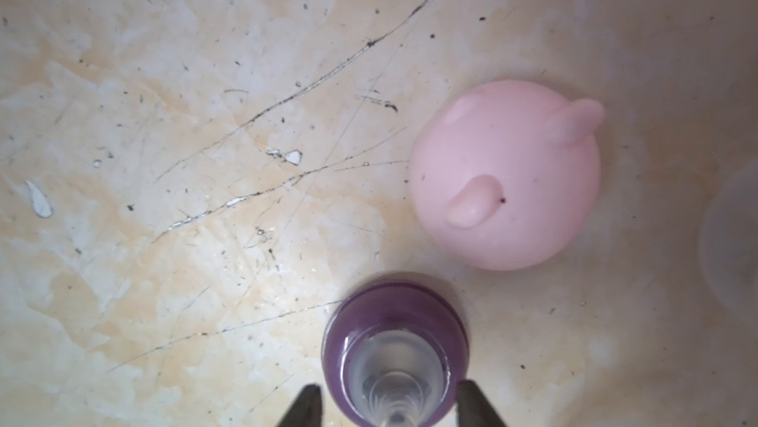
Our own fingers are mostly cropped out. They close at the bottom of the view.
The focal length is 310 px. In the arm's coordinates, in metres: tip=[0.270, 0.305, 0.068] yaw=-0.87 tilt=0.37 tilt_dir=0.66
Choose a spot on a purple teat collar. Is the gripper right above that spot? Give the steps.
Purple teat collar: at (351, 326)
Going straight down, the gripper lands at: (386, 332)
Error right in the picture ≈ -0.015 m
Error up in the picture ≈ 0.012 m
Picture right, in the arm's axes = (cos(yaw), sin(yaw)) = (cos(-0.87), sin(-0.87)) = (0.645, -0.764)
Picture up, in the arm's axes = (-sin(yaw), cos(yaw)) = (0.764, 0.645)
Move = error right × picture right + error up × picture up = -0.015 × (0.645, -0.764) + 0.012 × (0.764, 0.645) = (-0.001, 0.019) m
Goal = tip + move = (0.270, 0.305) + (-0.001, 0.019) = (0.269, 0.324) m
Length of the move = √((-0.001)² + 0.019²) = 0.019 m
Lined up (within 0.02 m)? 0.019 < 0.02, so yes
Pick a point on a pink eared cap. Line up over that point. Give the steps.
Pink eared cap: at (506, 175)
Going straight down, the gripper lands at: (386, 332)
Error right in the picture ≈ 0.035 m
Error up in the picture ≈ 0.067 m
Picture right, in the arm's axes = (cos(yaw), sin(yaw)) = (cos(-0.87), sin(-0.87)) = (0.645, -0.764)
Picture up, in the arm's axes = (-sin(yaw), cos(yaw)) = (0.764, 0.645)
Move = error right × picture right + error up × picture up = 0.035 × (0.645, -0.764) + 0.067 × (0.764, 0.645) = (0.074, 0.016) m
Goal = tip + move = (0.270, 0.305) + (0.074, 0.016) = (0.344, 0.321) m
Length of the move = √(0.074² + 0.016²) = 0.076 m
Lined up already (within 0.02 m)? 0.076 ≥ 0.02, so no
